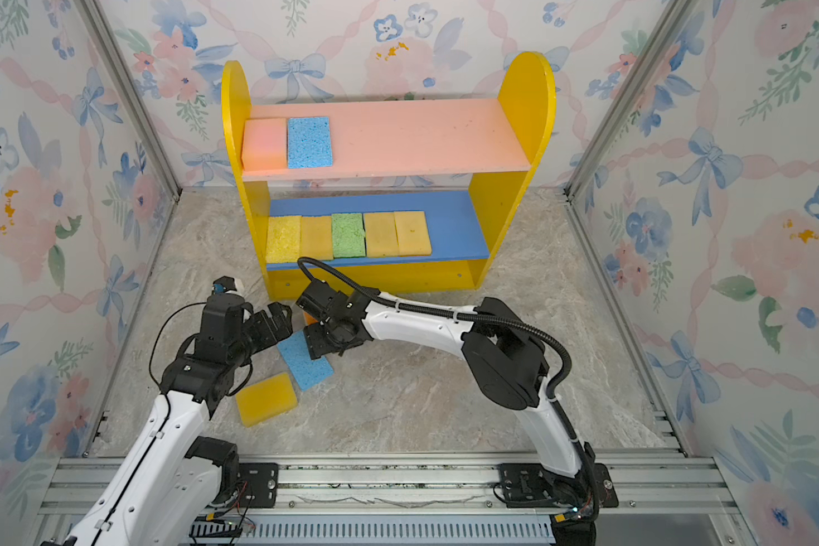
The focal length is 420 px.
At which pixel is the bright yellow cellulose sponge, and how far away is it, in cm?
(283, 232), 93.1 cm
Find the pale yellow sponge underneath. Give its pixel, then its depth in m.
(382, 237), 0.919 m
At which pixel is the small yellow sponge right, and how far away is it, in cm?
(412, 235), 92.3 cm
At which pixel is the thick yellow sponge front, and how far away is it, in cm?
(257, 402), 83.1 cm
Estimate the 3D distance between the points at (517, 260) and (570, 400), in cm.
35.5
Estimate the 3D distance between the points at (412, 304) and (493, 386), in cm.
15.5
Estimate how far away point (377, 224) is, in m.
0.94
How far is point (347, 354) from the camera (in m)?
0.92
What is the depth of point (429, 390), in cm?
86.9
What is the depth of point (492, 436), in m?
0.81
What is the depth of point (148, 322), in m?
0.96
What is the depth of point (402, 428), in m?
0.82
